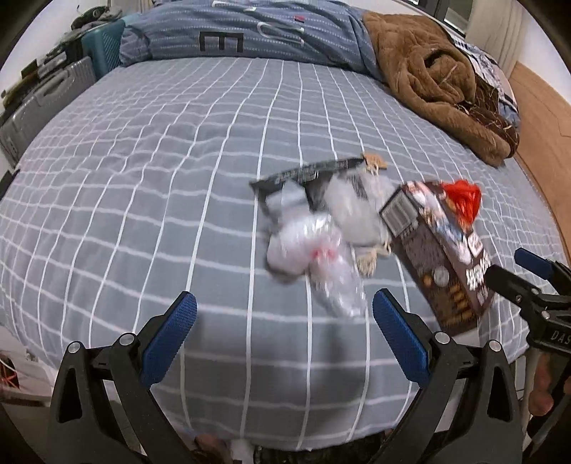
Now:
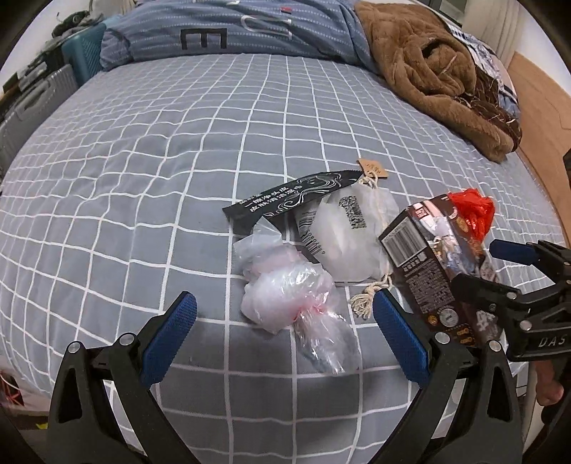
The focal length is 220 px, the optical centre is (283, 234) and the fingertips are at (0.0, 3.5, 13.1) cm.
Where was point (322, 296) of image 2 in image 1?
[335, 240]
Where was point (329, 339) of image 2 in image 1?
[341, 282]
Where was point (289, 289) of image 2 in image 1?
[309, 232]
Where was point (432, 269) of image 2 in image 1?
[424, 234]
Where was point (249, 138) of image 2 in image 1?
[269, 131]
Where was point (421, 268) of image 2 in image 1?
[415, 234]
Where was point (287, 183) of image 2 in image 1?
[302, 166]
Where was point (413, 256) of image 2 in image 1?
[408, 225]
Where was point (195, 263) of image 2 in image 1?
[225, 223]
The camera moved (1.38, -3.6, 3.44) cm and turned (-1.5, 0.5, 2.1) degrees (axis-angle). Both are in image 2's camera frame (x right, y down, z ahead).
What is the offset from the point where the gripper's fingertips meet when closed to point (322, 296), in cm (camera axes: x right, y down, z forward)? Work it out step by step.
Match in image 1: (335, 240)
Lens distortion: small
With the camera's turn undone = (335, 240) rotated by (1.5, -0.5, -2.1) degrees = (333, 232)
Shift in y = 232 - 296 = -64 px
Pixels from centre = 232 - 234 = -2 px
Depth = (focal length × move down - pixels from centre × move ahead) / shift = (220 × (-3.6) - (-2) × 3.44) / (-64) = (-792 - (-6.88)) / (-64) = -785.12 / (-64) = 12.3 cm
Right of the camera = (x - centre x) × depth / focal length = (322 - 283) × 12.3 / 220 = 2.2 cm
Down from the camera = (y - centre y) × depth / focal length = (296 - 234) × 12.3 / 220 = 3.5 cm
From the fingertips = (right, down, depth) - fingertips = (2.2, 3.5, 12.3) - (0.0, 3.5, 13.1) = (2.2, 0.0, -0.8) cm
Would the fingertips close on that exact spot? maybe
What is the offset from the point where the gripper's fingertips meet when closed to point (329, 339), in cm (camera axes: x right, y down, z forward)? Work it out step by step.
Match in image 1: (341, 282)
Lens distortion: too large to triangulate
Depth by eye ≈ 12.5 cm
Right of the camera ≈ 2.9 cm
Down from the camera ≈ 6.6 cm
From the fingertips = (right, down, depth) - fingertips = (2.9, 6.6, 12.5) - (0.0, 3.5, 13.1) = (2.9, 3.1, -0.6) cm
Would the fingertips close on that exact spot? no
